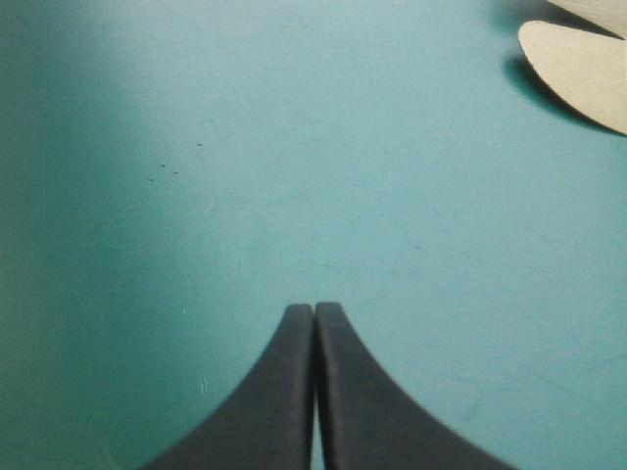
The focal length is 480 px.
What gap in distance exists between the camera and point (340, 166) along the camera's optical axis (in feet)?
1.098

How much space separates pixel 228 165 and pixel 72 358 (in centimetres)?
15.1

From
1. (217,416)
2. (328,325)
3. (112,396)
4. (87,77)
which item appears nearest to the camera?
(217,416)

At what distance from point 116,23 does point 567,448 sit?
425 mm

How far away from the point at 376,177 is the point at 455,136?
0.068 m

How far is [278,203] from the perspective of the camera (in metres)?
0.321

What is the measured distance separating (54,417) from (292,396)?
23.5 centimetres

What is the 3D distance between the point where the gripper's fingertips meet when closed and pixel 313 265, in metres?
0.179

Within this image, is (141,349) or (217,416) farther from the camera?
(141,349)

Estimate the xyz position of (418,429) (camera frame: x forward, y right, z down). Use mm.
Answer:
(67, 15, 30)

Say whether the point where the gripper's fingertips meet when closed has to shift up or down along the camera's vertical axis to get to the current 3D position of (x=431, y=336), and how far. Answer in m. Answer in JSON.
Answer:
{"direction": "down", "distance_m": 0.040}

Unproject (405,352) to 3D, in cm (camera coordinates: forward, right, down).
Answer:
(27.1, 5.3, 7.9)

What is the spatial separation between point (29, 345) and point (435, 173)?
10.61 inches

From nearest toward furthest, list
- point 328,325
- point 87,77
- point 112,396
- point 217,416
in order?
point 217,416
point 328,325
point 112,396
point 87,77

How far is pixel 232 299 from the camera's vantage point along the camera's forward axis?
0.947 feet

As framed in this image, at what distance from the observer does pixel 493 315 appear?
282 millimetres

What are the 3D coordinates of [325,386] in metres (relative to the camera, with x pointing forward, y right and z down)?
(0.086, 0.003, 0.031)

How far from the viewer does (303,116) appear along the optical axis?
35.6 cm

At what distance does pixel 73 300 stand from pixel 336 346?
0.808 ft

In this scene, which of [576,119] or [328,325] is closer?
[328,325]

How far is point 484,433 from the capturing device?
0.251 m

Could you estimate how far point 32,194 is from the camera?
32.4cm

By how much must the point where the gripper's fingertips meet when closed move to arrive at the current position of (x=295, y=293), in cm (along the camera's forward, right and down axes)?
(17.0, -1.0, 1.8)

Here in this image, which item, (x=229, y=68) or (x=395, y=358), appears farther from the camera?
(x=229, y=68)

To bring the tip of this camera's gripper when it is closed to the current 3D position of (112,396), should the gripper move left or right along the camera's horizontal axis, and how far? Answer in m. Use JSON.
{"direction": "left", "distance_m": 0.107}

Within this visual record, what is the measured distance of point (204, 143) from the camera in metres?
0.348

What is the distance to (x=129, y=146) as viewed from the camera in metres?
0.345
